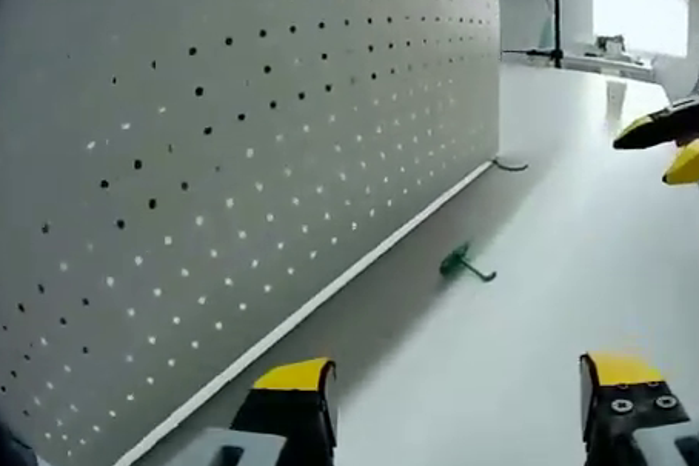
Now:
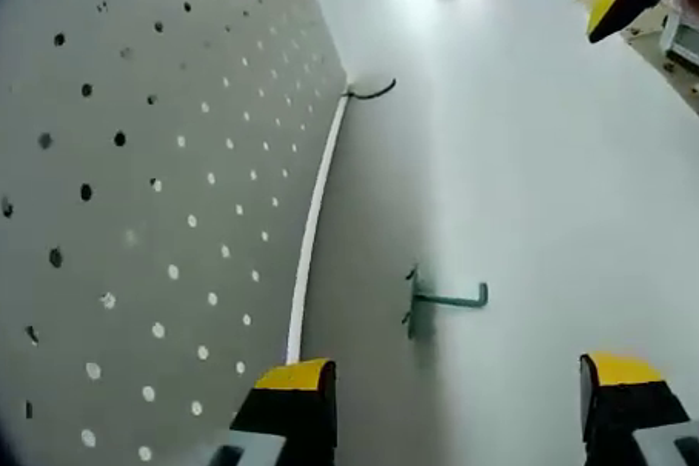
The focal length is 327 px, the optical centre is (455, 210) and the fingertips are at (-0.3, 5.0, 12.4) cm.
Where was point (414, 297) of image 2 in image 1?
[458, 258]
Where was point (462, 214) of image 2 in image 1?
[510, 242]
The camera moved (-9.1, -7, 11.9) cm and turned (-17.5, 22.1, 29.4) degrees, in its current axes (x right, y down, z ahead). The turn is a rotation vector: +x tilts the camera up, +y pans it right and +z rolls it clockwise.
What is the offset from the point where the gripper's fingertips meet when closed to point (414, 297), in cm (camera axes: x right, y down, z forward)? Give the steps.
In image 1: (458, 258)
Lens distortion: small
Without the rotation = (458, 258) rotated by (17.5, -22.1, -29.4) degrees = (330, 186)
Disparity in y = 186 - 297 = -111 px
Pixels from centre = 186 - 210 = -24 px
Depth = (focal length * move down - pixels from centre * move ahead) / disparity = (327 * (-7) - (-24) * 11.9) / (-111) = (-2289 - (-285.6)) / (-111) = -2003.4 / (-111) = 18.0 cm
Right of the camera ≈ -2.3 cm
Down from the camera ≈ 5.0 cm
Offset = (right, down, depth) - fingertips = (-2.3, 5.0, 18.0) - (-0.3, 5.0, 12.4) = (-2.0, 0.0, 5.6) cm
Is that point where the fingertips would close? no
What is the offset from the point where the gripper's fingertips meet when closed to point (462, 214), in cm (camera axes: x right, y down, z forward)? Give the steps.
In image 1: (510, 242)
Lens distortion: small
Without the rotation = (510, 242) rotated by (17.5, -22.1, -29.4) degrees = (369, 145)
Disparity in x = 369 - 462 = -93 px
Pixels from centre = 369 - 455 = -86 px
Depth = (focal length * move right - pixels from centre * move ahead) / disparity = (327 * (-9.1) - (-86) * 11.9) / (-93) = (-2975.7 - (-1023.4)) / (-93) = -1952.3 / (-93) = 21.0 cm
Right of the camera = (x - centre x) * depth / focal length = (462 - 455) * 21.0 / 327 = 0.4 cm
Down from the camera = (y - centre y) * depth / focal length = (214 - 210) * 21.0 / 327 = 0.3 cm
Offset = (right, down, depth) - fingertips = (0.4, 0.3, 21.0) - (-0.3, 5.0, 12.4) = (0.7, -4.7, 8.6) cm
Is that point where the fingertips would close? no
